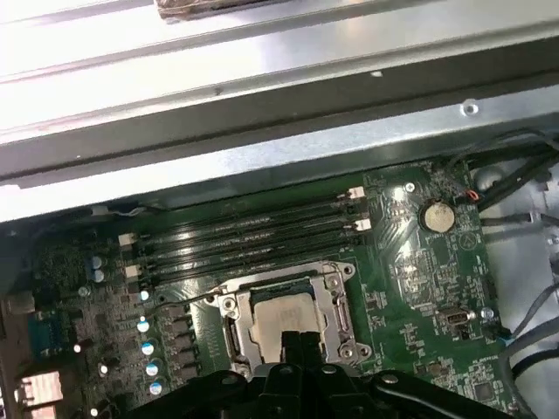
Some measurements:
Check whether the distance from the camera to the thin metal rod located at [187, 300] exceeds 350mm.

No

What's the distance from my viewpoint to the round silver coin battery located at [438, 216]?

Roughly 229mm.

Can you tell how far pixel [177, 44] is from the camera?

Estimated at 259mm.

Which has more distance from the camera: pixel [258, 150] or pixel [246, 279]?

Probably pixel [246, 279].

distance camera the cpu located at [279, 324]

I'd say 223mm.

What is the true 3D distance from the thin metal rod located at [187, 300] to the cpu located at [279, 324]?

Straight line: 63mm.

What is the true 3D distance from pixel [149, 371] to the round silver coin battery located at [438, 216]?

approx 213mm

